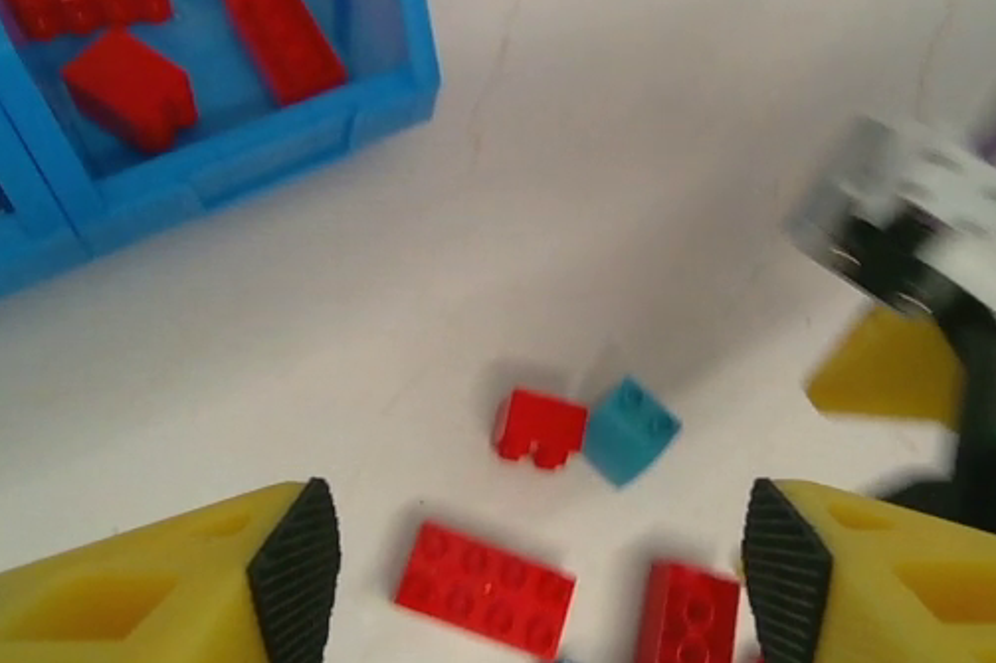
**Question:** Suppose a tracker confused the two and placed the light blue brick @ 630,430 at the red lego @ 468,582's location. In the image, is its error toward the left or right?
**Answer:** Left.

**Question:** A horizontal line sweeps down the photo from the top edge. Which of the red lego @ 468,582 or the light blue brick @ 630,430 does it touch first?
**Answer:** The light blue brick.

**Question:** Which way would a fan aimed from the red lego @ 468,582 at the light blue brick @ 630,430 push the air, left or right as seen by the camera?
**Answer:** Right.

